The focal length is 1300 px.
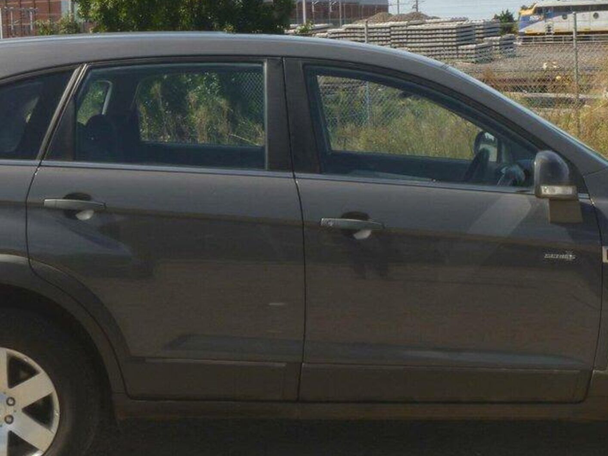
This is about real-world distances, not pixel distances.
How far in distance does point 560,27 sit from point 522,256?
221ft

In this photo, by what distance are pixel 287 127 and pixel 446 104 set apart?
2.14 feet

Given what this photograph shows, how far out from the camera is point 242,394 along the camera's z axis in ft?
16.8

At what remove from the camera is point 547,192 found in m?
4.97

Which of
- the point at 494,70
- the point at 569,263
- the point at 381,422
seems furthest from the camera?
the point at 494,70

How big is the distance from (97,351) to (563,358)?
1.82 m

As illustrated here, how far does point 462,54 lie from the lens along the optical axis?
2163cm

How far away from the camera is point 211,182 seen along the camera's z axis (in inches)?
200

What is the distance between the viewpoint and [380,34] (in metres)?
25.3

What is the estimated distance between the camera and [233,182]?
5.09 m

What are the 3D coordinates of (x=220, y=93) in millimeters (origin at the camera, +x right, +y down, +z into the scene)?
(-334, -544, 5283)

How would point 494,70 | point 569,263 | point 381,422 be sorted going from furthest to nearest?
point 494,70 → point 381,422 → point 569,263

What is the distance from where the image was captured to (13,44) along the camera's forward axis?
5379mm

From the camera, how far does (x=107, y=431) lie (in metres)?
6.32

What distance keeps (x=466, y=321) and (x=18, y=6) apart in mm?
48656

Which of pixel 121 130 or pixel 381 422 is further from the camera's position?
pixel 381 422

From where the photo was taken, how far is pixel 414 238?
5.01 m

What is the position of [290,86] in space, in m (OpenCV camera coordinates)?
(-0.05, -0.57, 5.21)

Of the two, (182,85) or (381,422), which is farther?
(381,422)

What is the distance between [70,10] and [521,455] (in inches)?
1103

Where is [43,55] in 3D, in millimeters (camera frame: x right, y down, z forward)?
(-1040, -689, 5267)

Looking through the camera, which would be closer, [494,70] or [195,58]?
[195,58]

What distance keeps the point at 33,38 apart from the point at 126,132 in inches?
24.1
